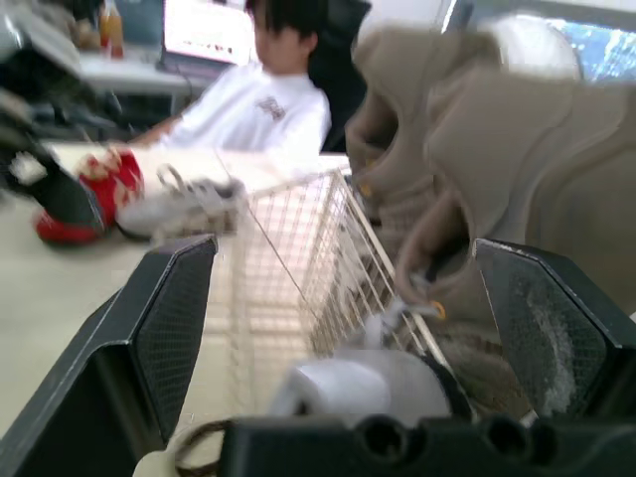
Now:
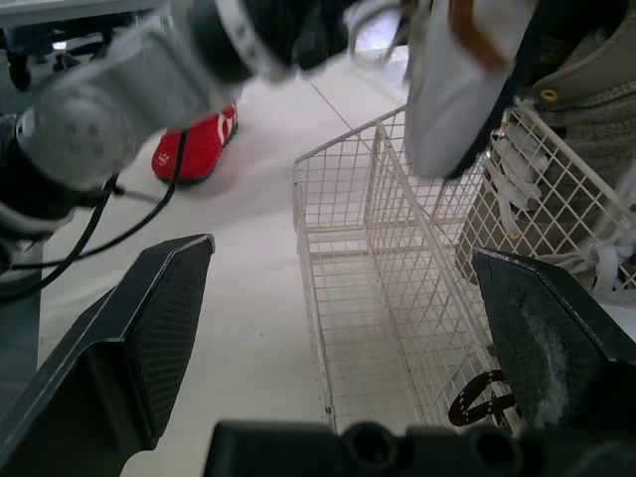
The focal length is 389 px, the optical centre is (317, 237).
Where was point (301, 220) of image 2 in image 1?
hidden
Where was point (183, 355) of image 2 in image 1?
on the gripper
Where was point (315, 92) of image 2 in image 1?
hidden
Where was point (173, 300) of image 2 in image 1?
on the gripper
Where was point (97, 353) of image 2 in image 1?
on the gripper
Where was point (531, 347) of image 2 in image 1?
on the gripper
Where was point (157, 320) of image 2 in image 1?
on the gripper
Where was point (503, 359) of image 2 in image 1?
on the gripper
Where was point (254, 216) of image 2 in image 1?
hidden
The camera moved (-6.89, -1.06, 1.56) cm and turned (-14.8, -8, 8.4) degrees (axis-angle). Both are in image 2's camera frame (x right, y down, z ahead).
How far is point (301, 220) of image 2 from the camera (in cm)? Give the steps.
Same point in image 1: hidden, so can't triangulate
Depth ≈ 30.4 cm
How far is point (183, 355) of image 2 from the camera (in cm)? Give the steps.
Same point in image 1: it moves with the camera, so can't triangulate
Depth ≈ 7.8 cm
